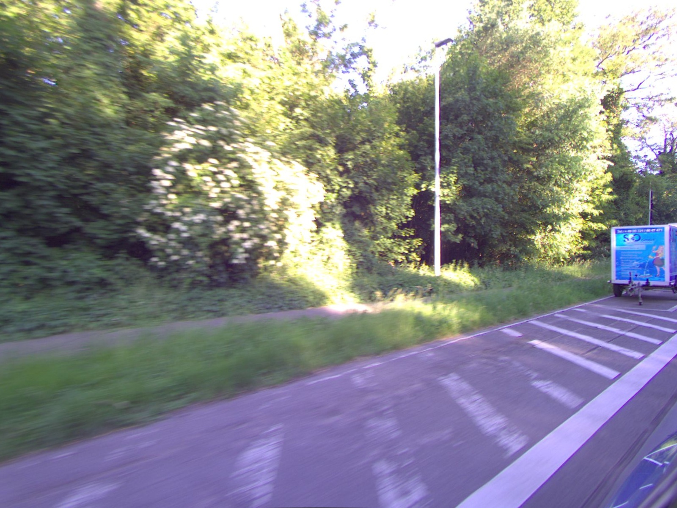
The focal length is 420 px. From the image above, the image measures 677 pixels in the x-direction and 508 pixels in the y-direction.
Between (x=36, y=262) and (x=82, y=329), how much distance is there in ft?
5.05

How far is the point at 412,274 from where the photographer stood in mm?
13683

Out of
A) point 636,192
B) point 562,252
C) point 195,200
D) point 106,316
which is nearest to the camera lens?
point 106,316

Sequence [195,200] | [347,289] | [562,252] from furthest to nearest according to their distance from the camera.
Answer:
1. [562,252]
2. [347,289]
3. [195,200]

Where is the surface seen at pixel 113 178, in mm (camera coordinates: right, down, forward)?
(-4751, -1544, 8647)

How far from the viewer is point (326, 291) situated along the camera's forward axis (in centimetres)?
1107

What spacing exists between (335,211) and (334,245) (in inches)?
69.1

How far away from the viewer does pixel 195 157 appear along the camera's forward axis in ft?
30.1

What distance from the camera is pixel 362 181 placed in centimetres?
1433

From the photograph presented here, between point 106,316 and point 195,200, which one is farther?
point 195,200

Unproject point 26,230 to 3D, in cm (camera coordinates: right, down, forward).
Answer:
(-583, -43, 758)

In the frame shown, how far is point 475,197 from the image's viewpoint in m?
19.4

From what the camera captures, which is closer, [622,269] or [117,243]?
[117,243]

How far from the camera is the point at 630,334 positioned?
7.47 metres

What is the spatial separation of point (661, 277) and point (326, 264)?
30.8 ft

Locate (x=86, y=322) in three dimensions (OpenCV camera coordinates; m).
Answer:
(-4.38, 1.15, 7.13)

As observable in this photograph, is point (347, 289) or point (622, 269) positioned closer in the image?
point (347, 289)

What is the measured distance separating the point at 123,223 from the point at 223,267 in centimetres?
275

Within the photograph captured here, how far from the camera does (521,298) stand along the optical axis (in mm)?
9926

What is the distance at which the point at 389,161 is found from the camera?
16189mm

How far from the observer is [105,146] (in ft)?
28.9

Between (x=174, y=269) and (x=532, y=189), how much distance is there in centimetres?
1997

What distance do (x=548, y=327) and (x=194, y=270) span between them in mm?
7860
